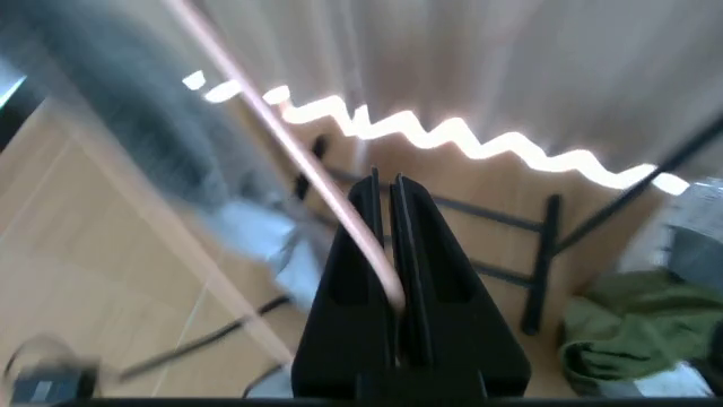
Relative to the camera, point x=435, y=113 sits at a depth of 1064 mm.
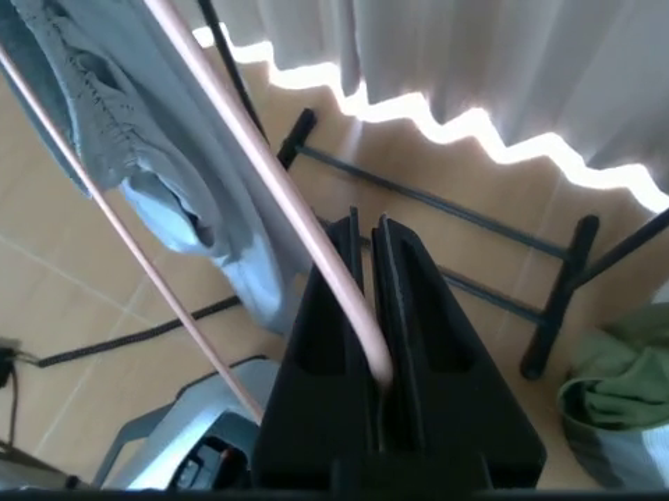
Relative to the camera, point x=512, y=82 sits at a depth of 965 mm.
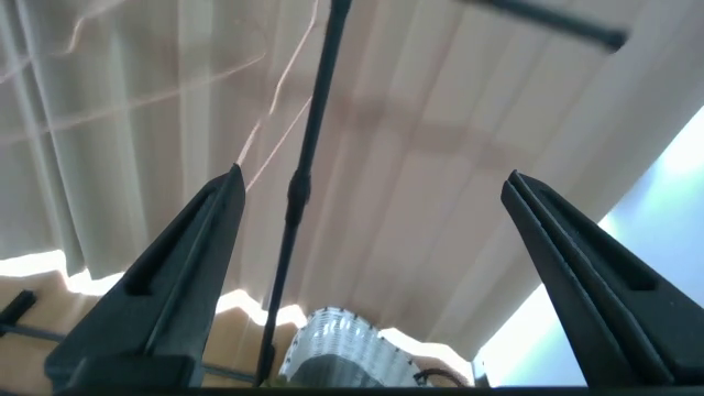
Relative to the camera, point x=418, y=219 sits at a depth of 977 mm.
